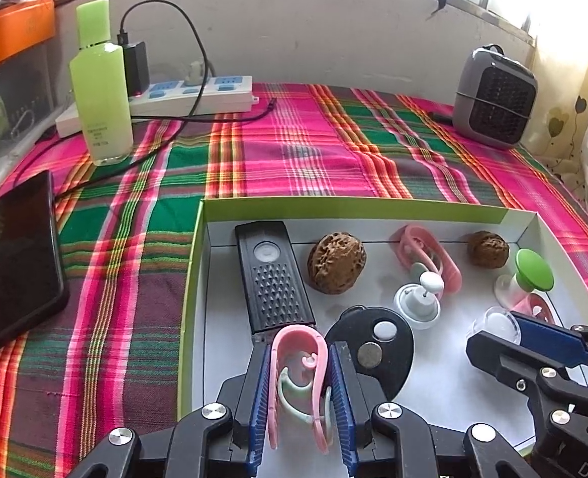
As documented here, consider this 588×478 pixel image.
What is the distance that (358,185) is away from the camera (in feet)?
0.779

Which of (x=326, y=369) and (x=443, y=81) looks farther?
(x=443, y=81)

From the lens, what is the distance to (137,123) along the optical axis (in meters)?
0.306

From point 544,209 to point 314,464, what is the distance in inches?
13.56

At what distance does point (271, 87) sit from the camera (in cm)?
40.3

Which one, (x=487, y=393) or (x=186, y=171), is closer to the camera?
(x=487, y=393)

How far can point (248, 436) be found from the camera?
6.6cm

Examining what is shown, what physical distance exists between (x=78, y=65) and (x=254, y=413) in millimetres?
271

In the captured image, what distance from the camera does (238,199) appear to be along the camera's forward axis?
158mm

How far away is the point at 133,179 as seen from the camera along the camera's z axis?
22.7 centimetres

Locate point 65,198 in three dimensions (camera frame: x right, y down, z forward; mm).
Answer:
(-191, -39, 207)

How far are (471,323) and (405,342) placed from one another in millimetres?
68

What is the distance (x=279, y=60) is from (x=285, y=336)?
49.4 cm

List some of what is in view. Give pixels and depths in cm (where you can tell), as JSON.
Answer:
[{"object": "black remote", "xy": [272, 278], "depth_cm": 13.8}, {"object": "green bottle", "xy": [101, 82], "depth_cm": 19.6}, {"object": "power strip", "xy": [190, 94], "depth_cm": 30.7}, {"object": "black-and-white disc", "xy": [373, 349], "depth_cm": 11.5}, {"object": "grey heater", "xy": [496, 97], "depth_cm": 30.8}, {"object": "black phone", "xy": [21, 258]}]

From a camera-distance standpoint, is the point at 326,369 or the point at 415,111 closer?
the point at 326,369

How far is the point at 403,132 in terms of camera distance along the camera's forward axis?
0.334m

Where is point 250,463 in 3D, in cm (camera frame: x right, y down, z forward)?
(-1.1, 5.4, 6.0)

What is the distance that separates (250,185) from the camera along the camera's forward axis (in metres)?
0.224
